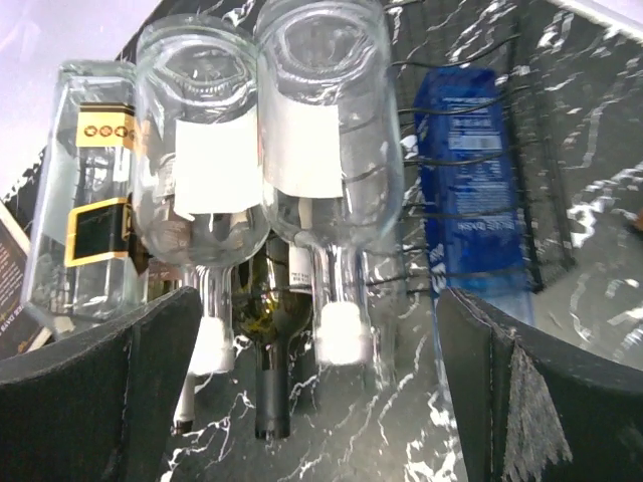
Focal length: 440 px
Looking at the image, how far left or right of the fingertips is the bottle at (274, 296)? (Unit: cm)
left by 4.6 cm
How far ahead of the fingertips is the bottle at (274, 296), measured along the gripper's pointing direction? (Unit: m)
0.117 m
